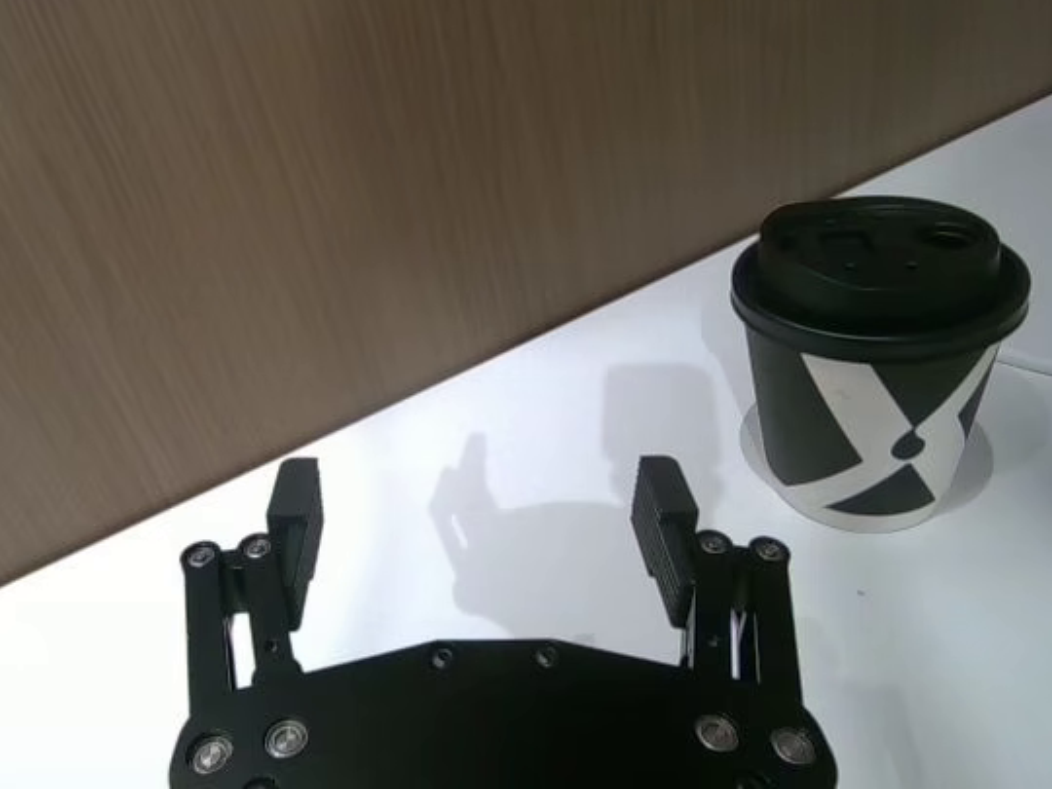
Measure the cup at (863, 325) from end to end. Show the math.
Actual span ≈ 11.7 cm
Edges: (786, 500), (921, 198)
Apparent span = √((921 − 786)² + (500 − 198)²) = 331 px
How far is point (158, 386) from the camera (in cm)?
35.9
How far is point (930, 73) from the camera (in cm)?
52.5
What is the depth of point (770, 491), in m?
0.297
